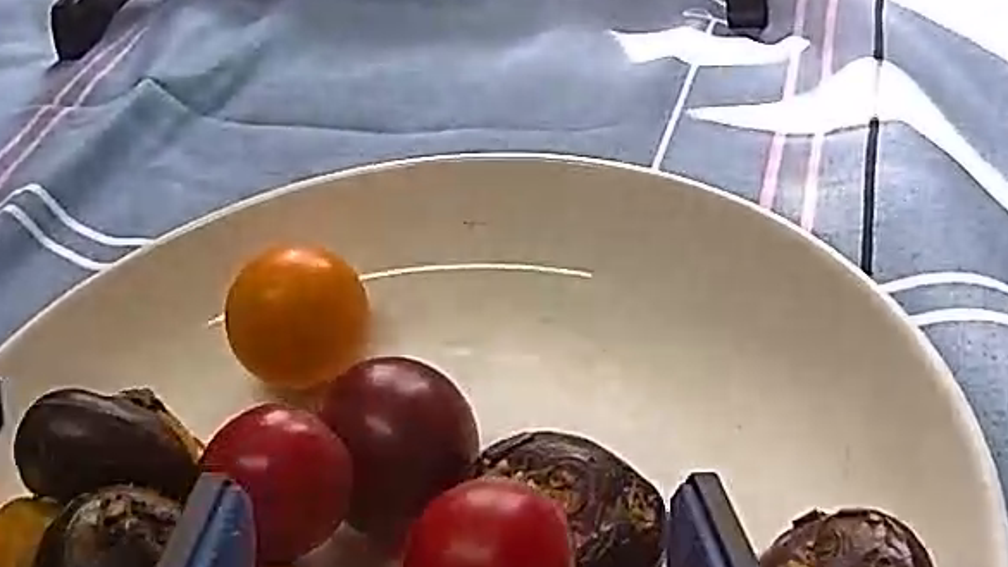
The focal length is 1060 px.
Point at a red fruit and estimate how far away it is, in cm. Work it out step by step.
Location: (288, 462)
Edge pixels: (246, 412), (324, 540)
Size in the image = √((324 − 246)² + (540 − 412)²) = 150 px
Actual size ≈ 2.9 cm
Depth = focal length × actual size ÷ size in the image = 1060 × 2.9 ÷ 150 = 20.5 cm
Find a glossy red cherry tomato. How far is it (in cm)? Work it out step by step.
Location: (490, 548)
Edge pixels: (402, 564), (574, 564)
Size in the image = 574 − 402 = 172 px
Actual size ≈ 2.9 cm
Depth = focal length × actual size ÷ size in the image = 1060 × 2.9 ÷ 172 = 17.9 cm
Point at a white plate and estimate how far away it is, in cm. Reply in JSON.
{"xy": [652, 314], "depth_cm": 26.4}
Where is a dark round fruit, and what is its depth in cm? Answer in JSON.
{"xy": [404, 424], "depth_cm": 21.8}
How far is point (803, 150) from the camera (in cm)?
33.1
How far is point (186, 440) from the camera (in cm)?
20.7
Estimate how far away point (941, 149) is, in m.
0.31
